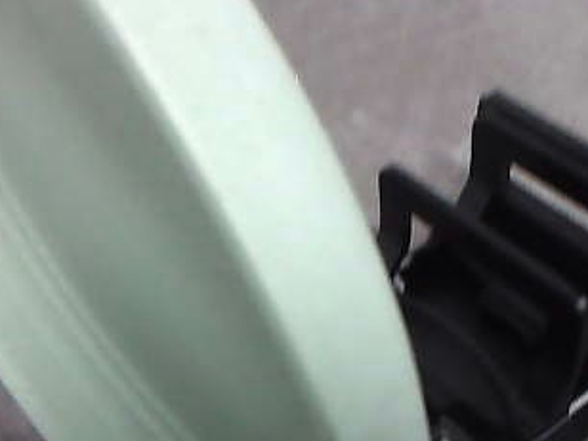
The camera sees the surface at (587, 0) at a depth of 55 centimetres.
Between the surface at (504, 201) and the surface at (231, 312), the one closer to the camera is the surface at (231, 312).
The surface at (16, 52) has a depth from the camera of 16 centimetres.
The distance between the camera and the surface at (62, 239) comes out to 19 centimetres.
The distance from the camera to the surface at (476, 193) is 37 centimetres.
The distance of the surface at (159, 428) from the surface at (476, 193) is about 22 centimetres.
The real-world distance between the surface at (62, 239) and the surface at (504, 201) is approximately 23 centimetres.
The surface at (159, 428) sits 19 centimetres from the camera.
